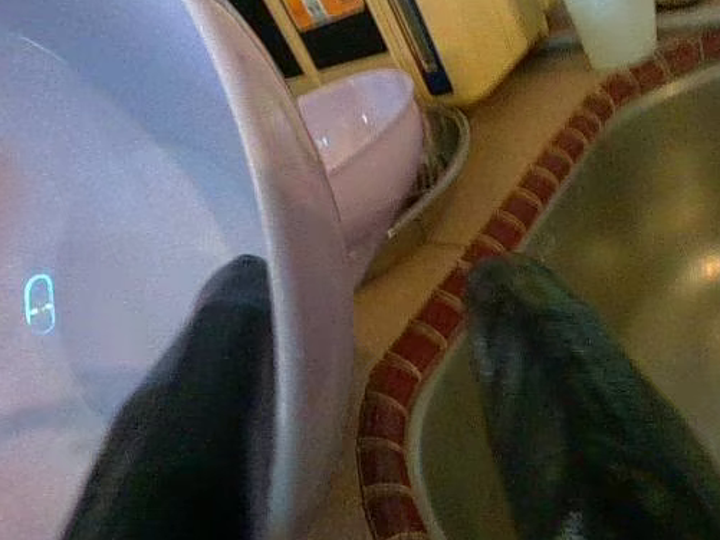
Estimate depth: the surface at x=667, y=229. Give it in centimetres. Roughly is fine.
Answer: ~36 cm.
The surface at x=222, y=287 is it farther from camera than the surface at x=633, y=263? Return a boolean.
Answer: False
Work out how far the surface at x=19, y=283 is from the camera's viewpoint. Give it in centimetres. Roughly is fine.
Answer: ~13 cm.
